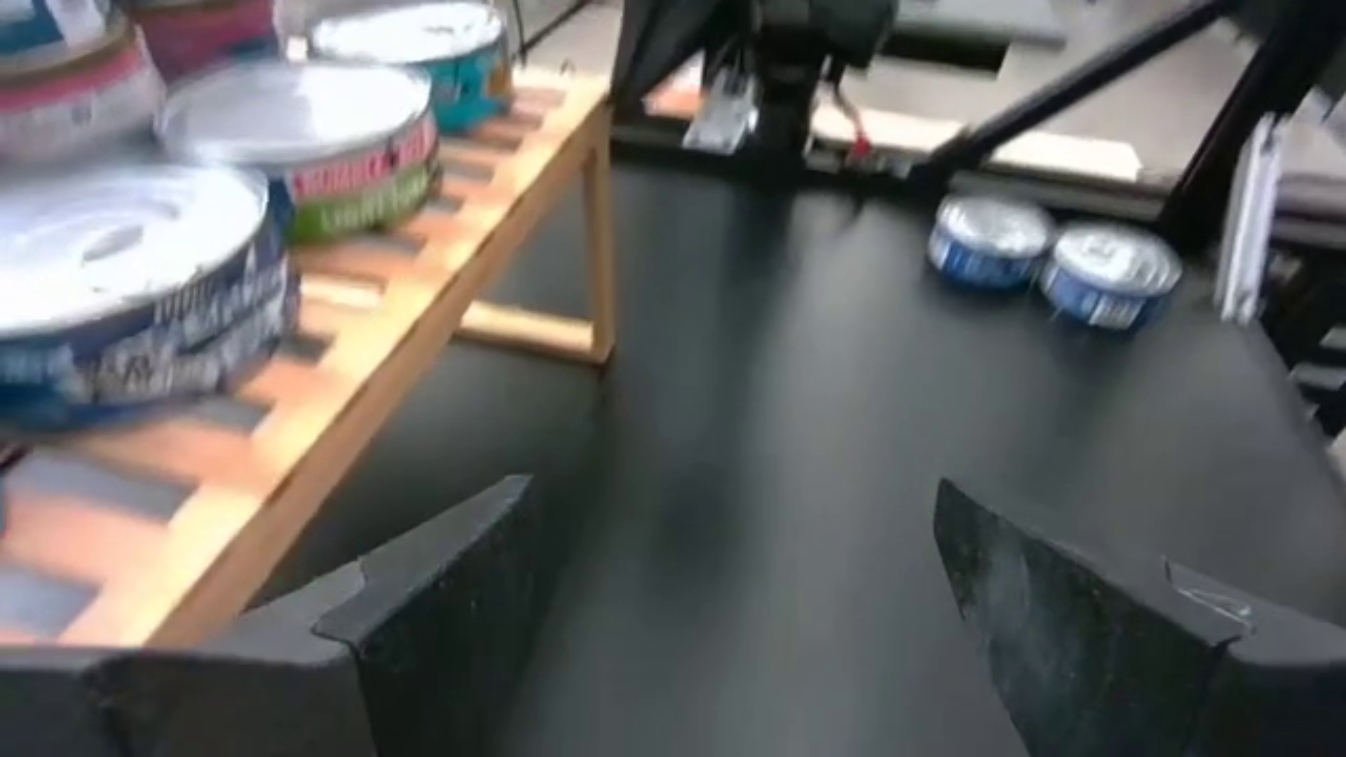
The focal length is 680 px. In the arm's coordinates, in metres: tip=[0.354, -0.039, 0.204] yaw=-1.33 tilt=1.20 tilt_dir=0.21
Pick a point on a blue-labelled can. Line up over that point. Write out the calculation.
Blue-labelled can: pixel (148, 280)
Spot straight below the gripper: below the image
Error right in the image: about -0.137 m
Error up in the image: about 0.067 m
Image right, in the arm's axes = (cos(yaw), sin(yaw)) = (cos(-1.33), sin(-1.33)) = (0.238, -0.971)
Image up, in the arm's axes = (-sin(yaw), cos(yaw)) = (0.971, 0.238)
Move = error right * image right + error up * image up = -0.137 * (0.238, -0.971) + 0.067 * (0.971, 0.238) = (0.032, 0.149) m
Target = tip + move = (0.354, -0.039) + (0.032, 0.149) = (0.386, 0.110) m
Length of the move = sqrt(0.032^2 + 0.149^2) = 0.152 m
Lined up to begin with (within 0.02 m)? 0.152 >= 0.02, so no
